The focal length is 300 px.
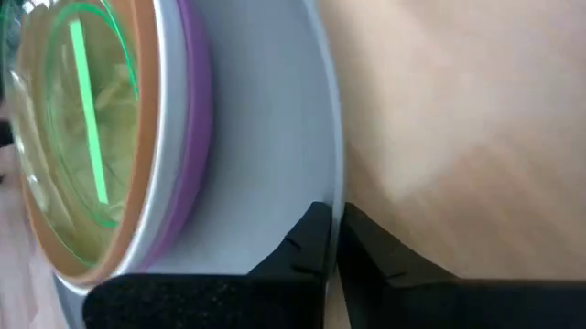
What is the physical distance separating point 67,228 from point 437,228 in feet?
0.591

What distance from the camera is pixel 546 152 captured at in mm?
79

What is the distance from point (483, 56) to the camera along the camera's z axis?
8.7 centimetres

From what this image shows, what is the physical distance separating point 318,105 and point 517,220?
7.3 centimetres

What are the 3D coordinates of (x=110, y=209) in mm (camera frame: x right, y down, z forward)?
(-94, 21, 149)

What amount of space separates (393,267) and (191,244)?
0.362 feet

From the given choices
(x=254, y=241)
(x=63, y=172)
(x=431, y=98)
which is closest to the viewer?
(x=431, y=98)

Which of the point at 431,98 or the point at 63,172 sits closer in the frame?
the point at 431,98

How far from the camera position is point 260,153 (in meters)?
0.126

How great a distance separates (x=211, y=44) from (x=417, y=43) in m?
0.090

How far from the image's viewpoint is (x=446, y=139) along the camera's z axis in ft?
0.302

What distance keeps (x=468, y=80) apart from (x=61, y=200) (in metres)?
0.200

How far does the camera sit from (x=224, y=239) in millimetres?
135

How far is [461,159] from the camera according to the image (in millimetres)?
90

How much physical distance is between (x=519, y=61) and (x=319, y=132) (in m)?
0.064

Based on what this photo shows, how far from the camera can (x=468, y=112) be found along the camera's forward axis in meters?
0.089

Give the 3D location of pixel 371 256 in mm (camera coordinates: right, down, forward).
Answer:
(17, 20, 66)

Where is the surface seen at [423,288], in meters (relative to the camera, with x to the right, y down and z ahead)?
(0.018, 0.017, 0.042)

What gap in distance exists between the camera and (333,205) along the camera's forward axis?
0.348ft

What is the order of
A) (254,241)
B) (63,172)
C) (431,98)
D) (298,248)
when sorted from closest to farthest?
(298,248) → (431,98) → (254,241) → (63,172)

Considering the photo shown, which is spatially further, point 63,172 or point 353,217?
point 63,172

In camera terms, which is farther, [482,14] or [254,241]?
[254,241]

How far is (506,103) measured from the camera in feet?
0.274
